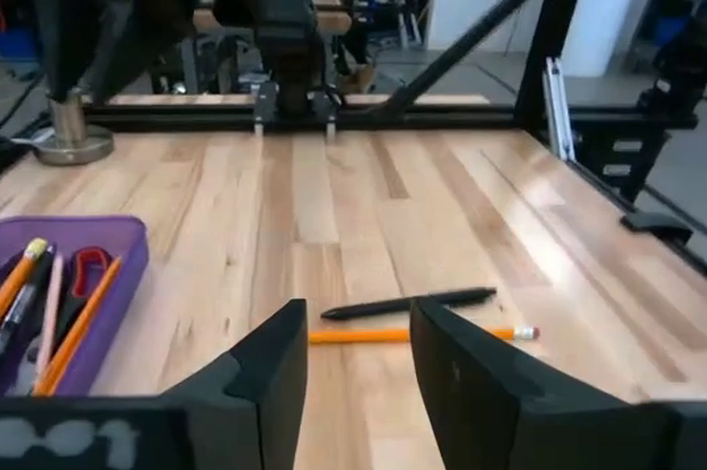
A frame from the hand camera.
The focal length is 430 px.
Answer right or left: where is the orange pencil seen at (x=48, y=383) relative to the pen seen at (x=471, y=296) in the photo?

left

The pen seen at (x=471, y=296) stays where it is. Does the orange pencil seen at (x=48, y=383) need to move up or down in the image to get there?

up

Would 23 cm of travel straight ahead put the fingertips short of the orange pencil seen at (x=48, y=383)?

nope

